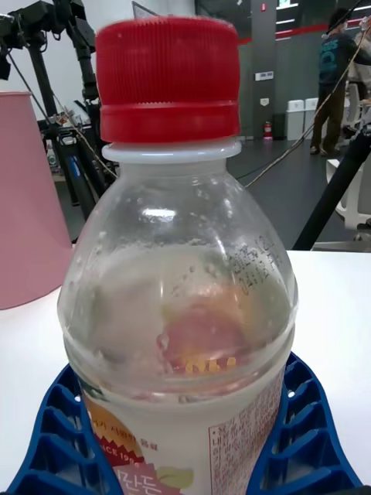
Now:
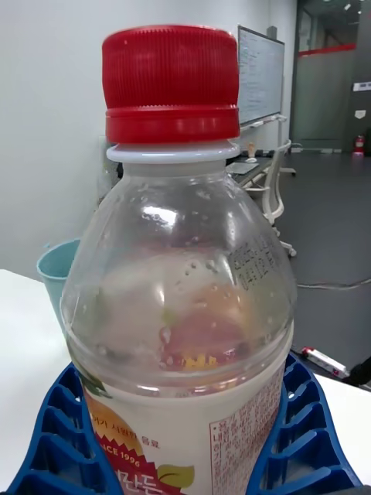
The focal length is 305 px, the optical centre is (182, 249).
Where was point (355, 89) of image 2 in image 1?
[256, 78]
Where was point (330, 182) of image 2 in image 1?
[245, 163]
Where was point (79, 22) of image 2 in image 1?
out of view
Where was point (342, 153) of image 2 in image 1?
[254, 139]
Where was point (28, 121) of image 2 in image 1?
out of view
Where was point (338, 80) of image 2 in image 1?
[241, 71]
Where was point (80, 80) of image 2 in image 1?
out of view
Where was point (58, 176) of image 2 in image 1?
out of view
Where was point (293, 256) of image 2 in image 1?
hidden
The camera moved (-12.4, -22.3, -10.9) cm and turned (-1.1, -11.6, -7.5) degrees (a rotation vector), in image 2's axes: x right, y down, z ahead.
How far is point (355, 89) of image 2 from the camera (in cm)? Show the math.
Same point in image 1: (256, 78)
Lens distortion: too large to triangulate
Depth by eye: about 549.5 cm
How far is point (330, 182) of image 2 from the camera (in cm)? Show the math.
Same point in image 1: (245, 163)
Lens distortion: small
With the camera's turn undone = (245, 163) rotated by (1.1, 11.6, 7.5) degrees = (326, 164)
Disparity in y = 164 - 182 = -18 px
Pixels from centre = 164 - 249 = -85 px
Depth = (focal length * move down - pixels from centre * move ahead) / disparity = (305 * (-22.3) - (-85) * (-10.9)) / (-18) = (-6801.5 - 926.5) / (-18) = -7728 / (-18) = 429.3 cm
